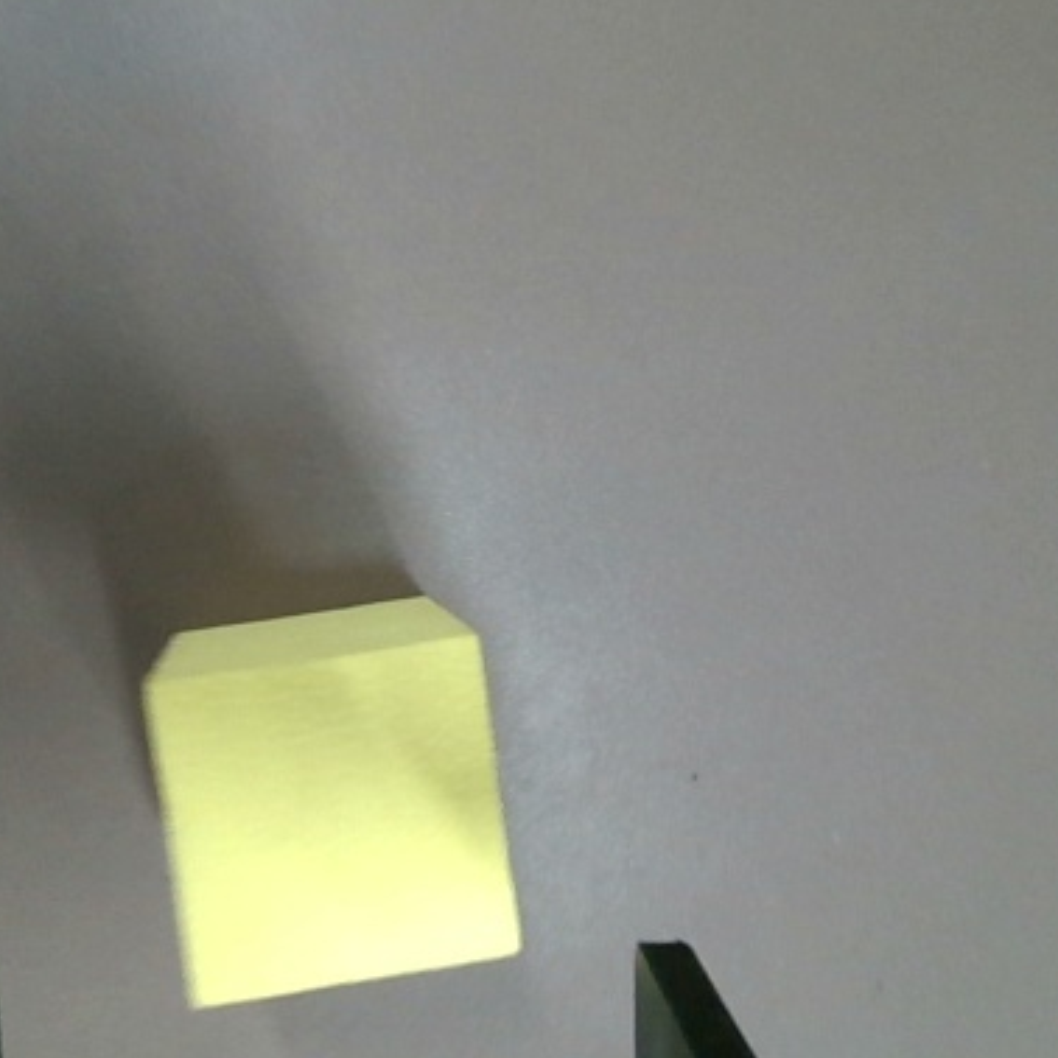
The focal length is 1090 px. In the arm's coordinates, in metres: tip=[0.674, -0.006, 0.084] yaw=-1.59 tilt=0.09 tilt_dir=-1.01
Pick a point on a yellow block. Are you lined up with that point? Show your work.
Yellow block: pixel (328, 810)
Going straight down, the gripper lands at: (315, 890)
Error right in the picture ~ 0.003 m
Error up in the picture ~ 0.015 m
Picture right, in the arm's axes = (cos(yaw), sin(yaw)) = (cos(-1.59), sin(-1.59)) = (-0.019, -1.000)
Picture up, in the arm's axes = (-sin(yaw), cos(yaw)) = (1.000, -0.019)
Move = error right * picture right + error up * picture up = 0.003 * (-0.019, -1.000) + 0.015 * (1.000, -0.019) = (0.015, -0.003) m
Goal = tip + move = (0.674, -0.006) + (0.015, -0.003) = (0.689, -0.009) m
Length of the move = sqrt(0.015**2 + (-0.003)**2) = 0.015 m
Lined up (within 0.02 m)? 0.015 < 0.02, so yes
